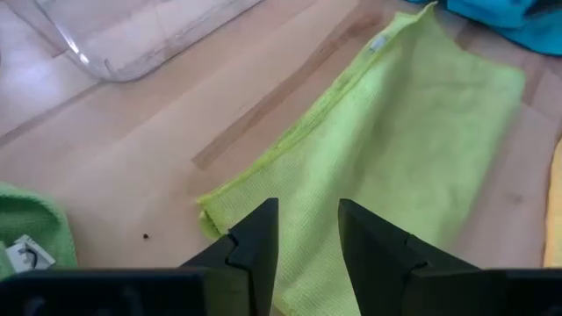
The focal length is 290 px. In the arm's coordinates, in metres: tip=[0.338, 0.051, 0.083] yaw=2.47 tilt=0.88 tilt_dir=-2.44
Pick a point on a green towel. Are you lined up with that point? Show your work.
Green towel: at (389, 146)
Going straight down, the gripper lands at: (272, 251)
Error right in the image ≈ 0.092 m
Error up in the image ≈ 0.083 m
Image right, in the arm's axes = (cos(yaw), sin(yaw)) = (cos(2.47), sin(2.47)) = (-0.783, 0.622)
Image up, in the arm's axes = (-sin(yaw), cos(yaw)) = (-0.622, -0.783)
Move = error right × image right + error up × image up = 0.092 × (-0.783, 0.622) + 0.083 × (-0.622, -0.783) = (-0.124, -0.008) m
Target = tip + move = (0.338, 0.051) + (-0.124, -0.008) = (0.214, 0.043) m
Length of the move = √((-0.124)² + (-0.008)²) = 0.124 m
Lined up (within 0.02 m)? 0.124 ≥ 0.02, so no
